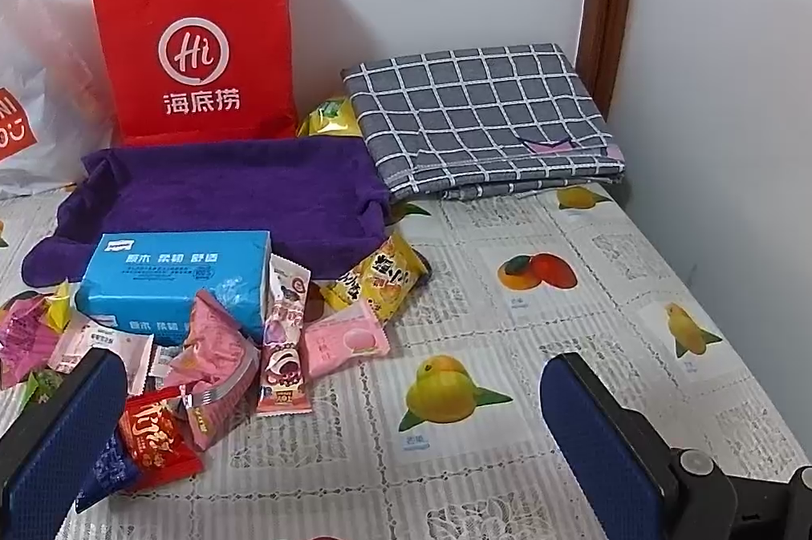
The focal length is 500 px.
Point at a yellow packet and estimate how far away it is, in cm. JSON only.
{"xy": [388, 274], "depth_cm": 39.3}
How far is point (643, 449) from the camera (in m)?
0.067
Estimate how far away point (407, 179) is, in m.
0.532
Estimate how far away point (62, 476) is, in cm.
7.2
